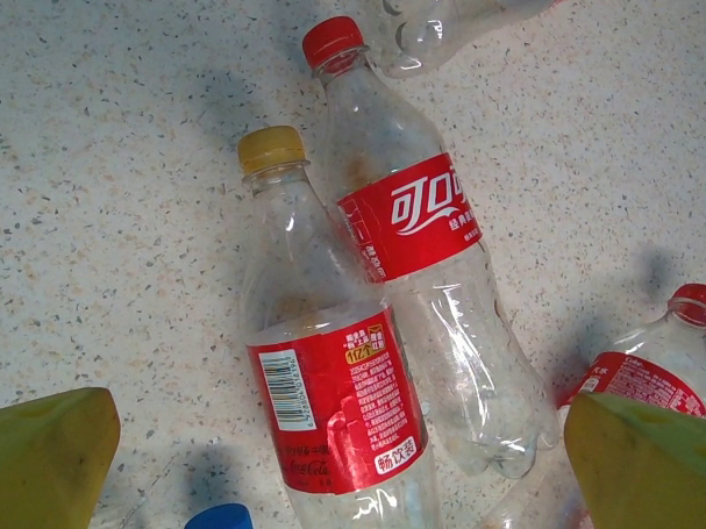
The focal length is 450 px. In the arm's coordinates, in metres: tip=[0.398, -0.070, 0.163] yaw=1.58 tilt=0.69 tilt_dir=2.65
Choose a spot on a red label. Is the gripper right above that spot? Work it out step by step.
Red label: at (334, 407)
Where the gripper would land: (249, 357)
Gap right in the image ~ 0.030 m
Gap up in the image ~ -0.018 m
Image right, in the arm's axes = (cos(yaw), sin(yaw)) = (cos(1.58), sin(1.58)) = (-0.009, 1.000)
Image up, in the arm's axes = (-sin(yaw), cos(yaw)) = (-1.000, -0.009)
Move = gap right * image right + gap up * image up = 0.030 * (-0.009, 1.000) + (-0.018) * (-1.000, -0.009) = (0.018, 0.030) m
Goal = tip + move = (0.398, -0.070) + (0.018, 0.030) = (0.416, -0.040) m
Distance to move = sqrt(0.018**2 + 0.030**2) = 0.035 m
Lined up (within 0.02 m)? 0.035 >= 0.02, so no
